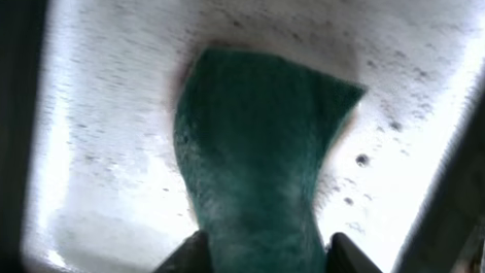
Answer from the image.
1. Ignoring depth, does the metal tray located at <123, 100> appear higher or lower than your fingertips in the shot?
higher
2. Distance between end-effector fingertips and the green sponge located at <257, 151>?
3 centimetres
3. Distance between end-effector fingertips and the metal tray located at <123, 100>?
8 centimetres
